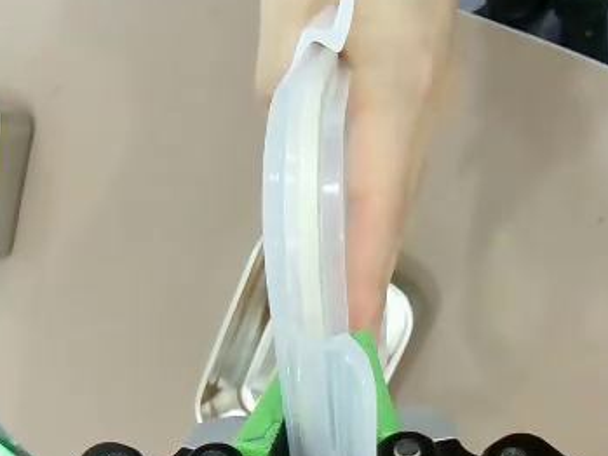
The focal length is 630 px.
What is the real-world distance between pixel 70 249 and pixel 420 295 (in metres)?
0.362

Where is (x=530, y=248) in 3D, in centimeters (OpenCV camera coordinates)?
(15.3, 1.3, 41.1)

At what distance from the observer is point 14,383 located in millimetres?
680

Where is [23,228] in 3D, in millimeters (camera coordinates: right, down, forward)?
(-308, 0, 652)

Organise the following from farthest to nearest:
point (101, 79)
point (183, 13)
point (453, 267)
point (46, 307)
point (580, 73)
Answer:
point (46, 307) > point (101, 79) > point (183, 13) > point (453, 267) > point (580, 73)

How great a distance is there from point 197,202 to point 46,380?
293 millimetres

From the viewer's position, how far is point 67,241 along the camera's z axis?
61.9cm

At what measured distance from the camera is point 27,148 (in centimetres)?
63.6

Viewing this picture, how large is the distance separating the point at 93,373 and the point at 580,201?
48.2cm

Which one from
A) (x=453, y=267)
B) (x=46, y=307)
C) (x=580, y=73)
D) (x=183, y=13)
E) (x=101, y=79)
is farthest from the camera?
(x=46, y=307)

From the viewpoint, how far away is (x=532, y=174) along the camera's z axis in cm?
40.8

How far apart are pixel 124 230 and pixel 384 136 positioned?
44.9 cm

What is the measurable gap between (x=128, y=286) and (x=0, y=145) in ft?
0.664

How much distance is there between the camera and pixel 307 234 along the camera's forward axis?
0.124 meters

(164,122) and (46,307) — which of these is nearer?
(164,122)

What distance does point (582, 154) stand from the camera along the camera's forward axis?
0.391m

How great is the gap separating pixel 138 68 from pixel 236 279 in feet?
0.713

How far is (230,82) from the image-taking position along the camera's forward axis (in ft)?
1.696

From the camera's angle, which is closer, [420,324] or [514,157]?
[514,157]

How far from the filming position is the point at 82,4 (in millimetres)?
599

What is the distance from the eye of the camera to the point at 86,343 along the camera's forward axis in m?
0.614

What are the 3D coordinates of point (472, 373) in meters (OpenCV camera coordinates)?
(0.119, 0.103, 0.433)
